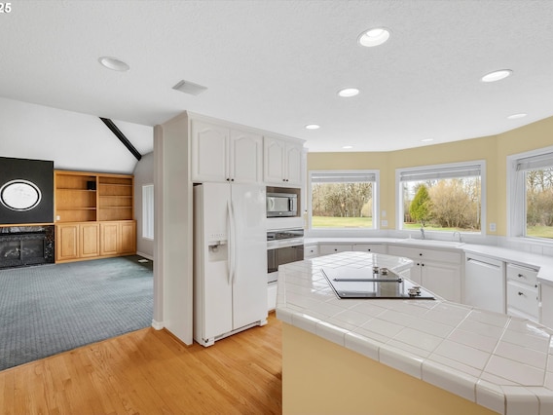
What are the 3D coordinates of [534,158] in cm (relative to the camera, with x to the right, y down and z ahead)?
(302, -58, 329)

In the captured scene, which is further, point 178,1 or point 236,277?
point 236,277

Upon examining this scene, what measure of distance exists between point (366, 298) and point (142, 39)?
1838 millimetres

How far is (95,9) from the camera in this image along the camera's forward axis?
1.32 meters

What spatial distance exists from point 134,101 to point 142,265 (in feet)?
16.1

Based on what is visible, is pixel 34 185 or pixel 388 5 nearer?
pixel 388 5

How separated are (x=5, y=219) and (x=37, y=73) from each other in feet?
19.7

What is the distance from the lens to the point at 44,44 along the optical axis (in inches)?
62.9

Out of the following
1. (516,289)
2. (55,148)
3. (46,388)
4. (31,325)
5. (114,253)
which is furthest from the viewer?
(114,253)

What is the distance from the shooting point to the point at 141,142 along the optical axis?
6675mm

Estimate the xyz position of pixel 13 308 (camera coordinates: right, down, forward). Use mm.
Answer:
(-3572, 1367, 3862)

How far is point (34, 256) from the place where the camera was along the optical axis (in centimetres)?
645

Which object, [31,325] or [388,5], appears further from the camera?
[31,325]

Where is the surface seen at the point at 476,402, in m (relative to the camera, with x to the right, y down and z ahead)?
(0.56, 0.55, 0.79)

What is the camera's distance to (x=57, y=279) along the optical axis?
5385mm

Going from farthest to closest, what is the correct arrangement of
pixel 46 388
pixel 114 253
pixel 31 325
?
pixel 114 253 → pixel 31 325 → pixel 46 388

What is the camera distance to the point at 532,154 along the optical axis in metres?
3.27

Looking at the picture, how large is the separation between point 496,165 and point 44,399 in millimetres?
5363

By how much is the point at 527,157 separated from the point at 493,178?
0.52 m

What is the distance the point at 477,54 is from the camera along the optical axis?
172 cm

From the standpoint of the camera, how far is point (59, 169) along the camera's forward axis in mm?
6885

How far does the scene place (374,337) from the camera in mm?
1045

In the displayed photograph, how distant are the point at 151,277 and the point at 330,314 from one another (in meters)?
5.08
